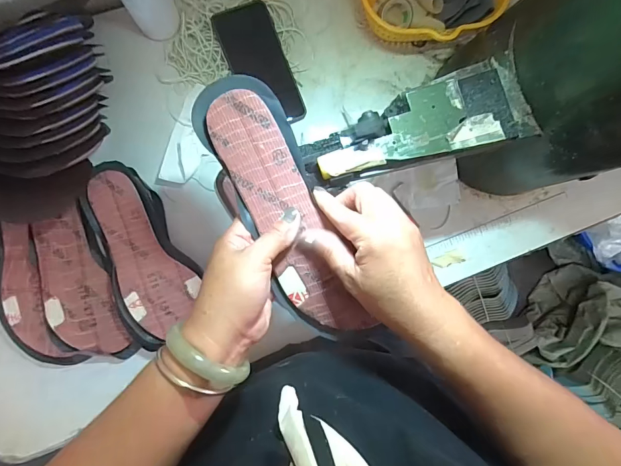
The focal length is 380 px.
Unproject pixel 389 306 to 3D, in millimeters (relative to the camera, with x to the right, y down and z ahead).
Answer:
(59, 55, 283)

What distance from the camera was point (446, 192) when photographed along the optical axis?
55.0 centimetres

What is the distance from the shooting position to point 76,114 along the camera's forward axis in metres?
0.452

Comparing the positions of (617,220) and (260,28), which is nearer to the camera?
(260,28)

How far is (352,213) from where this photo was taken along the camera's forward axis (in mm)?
311

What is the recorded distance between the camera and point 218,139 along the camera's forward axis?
322mm

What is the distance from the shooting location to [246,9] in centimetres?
51.0

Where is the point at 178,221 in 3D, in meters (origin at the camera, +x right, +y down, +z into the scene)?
(-0.186, -0.016, 0.536)

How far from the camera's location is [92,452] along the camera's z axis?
26.0 centimetres

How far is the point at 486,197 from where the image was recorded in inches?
22.32

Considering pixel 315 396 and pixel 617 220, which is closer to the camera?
pixel 315 396

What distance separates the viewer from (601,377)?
1243mm

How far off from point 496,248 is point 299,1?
18.17 inches

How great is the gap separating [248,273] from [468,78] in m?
0.286

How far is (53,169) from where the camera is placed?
44.1cm

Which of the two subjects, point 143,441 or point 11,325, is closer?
point 143,441

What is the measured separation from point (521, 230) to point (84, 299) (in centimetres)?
61.4

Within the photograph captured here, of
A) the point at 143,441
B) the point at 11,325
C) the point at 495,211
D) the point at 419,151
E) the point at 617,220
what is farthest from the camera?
the point at 617,220

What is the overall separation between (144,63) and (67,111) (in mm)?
129

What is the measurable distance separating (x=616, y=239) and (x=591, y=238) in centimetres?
6.5

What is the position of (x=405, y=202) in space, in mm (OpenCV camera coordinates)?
(138, -45, 549)

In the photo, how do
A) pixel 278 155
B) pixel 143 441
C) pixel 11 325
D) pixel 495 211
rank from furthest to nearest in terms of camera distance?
pixel 495 211, pixel 11 325, pixel 278 155, pixel 143 441

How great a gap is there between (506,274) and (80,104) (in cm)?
121.6
